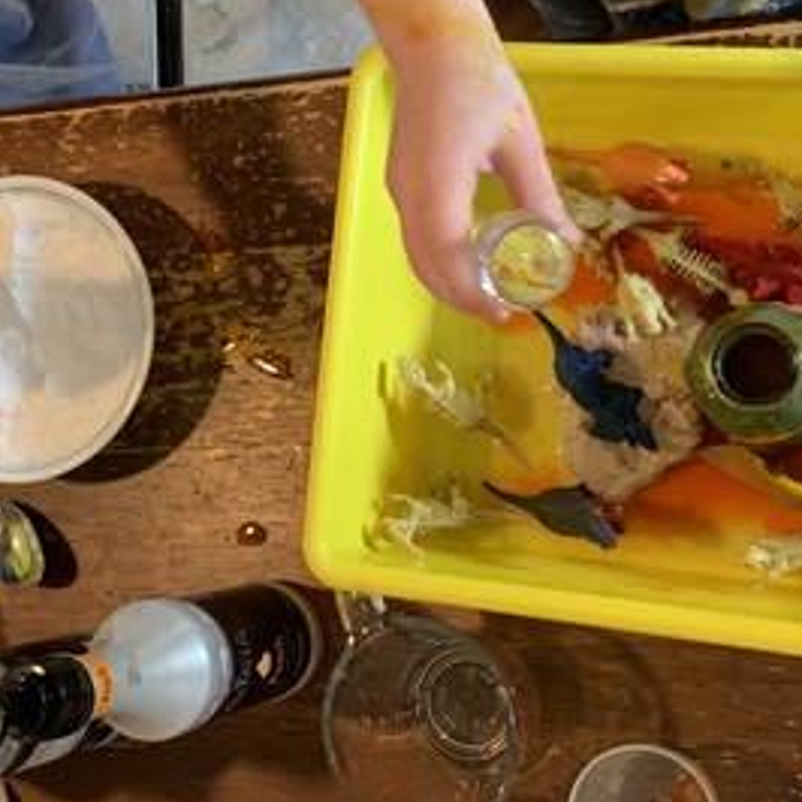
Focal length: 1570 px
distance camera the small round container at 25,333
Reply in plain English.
Roughly 675 mm.

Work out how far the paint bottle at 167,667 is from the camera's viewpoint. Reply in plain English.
The paint bottle at 167,667 sits about 608 mm away.

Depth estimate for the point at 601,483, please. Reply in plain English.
It's 595 mm away.

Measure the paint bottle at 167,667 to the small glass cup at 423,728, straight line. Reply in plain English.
Roughly 110 mm in a straight line.

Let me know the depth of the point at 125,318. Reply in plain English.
The depth is 666 mm.

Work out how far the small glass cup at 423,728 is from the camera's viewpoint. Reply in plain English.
Roughly 640 mm.

